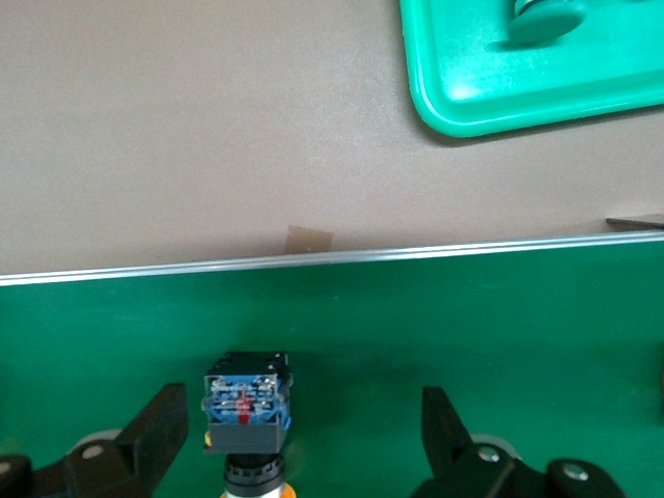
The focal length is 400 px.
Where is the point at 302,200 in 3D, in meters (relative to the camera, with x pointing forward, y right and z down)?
(0.258, -0.021, -0.032)

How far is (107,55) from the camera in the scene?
25.0cm

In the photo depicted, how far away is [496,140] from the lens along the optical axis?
0.805ft

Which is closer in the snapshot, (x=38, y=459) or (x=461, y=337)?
(x=461, y=337)

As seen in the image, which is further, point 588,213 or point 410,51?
point 588,213

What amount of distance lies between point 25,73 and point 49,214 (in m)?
0.090

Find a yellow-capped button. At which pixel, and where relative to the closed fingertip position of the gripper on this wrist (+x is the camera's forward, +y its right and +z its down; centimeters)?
(246, 410), offset (1.5, -2.9, 1.2)

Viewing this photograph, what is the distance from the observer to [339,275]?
19.3cm

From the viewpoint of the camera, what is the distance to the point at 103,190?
0.867ft

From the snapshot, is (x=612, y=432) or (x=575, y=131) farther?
(x=575, y=131)

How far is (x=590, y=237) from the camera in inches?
7.53

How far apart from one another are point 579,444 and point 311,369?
0.139 meters

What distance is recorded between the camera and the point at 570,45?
0.768 ft

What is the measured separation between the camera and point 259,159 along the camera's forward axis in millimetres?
256

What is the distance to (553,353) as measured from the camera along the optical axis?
193 millimetres

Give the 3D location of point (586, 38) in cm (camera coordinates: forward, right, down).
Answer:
(23.3, 14.8, -12.4)

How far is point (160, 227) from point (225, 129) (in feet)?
0.258

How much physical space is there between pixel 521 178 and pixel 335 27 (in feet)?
0.480
